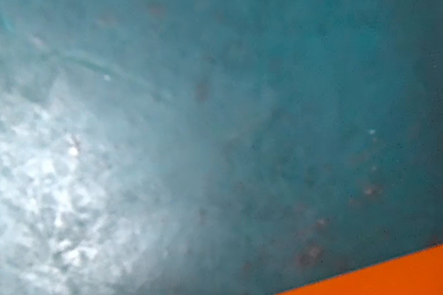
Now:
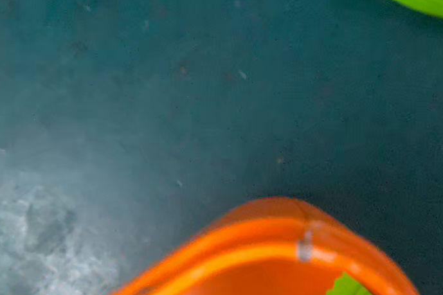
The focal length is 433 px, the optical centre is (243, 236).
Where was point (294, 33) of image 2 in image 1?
out of view
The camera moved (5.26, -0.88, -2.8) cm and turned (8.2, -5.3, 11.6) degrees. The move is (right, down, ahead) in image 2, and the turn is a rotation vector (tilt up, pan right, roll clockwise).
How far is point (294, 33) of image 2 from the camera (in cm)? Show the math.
Match in image 1: out of view, so can't triangulate
Estimated depth ~ 11.0 cm
